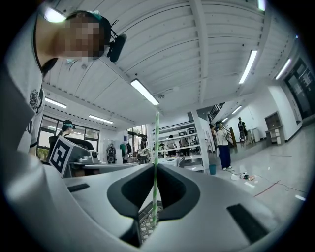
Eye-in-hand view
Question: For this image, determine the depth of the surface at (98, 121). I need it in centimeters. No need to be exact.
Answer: 338 cm

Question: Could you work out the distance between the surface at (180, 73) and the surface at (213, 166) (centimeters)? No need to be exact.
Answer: 250 cm

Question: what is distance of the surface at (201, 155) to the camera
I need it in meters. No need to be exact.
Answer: 2.07 m

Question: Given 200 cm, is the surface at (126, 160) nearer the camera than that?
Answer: No

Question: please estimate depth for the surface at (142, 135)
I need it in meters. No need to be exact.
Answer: 5.45 m

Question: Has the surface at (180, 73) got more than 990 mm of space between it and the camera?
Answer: Yes

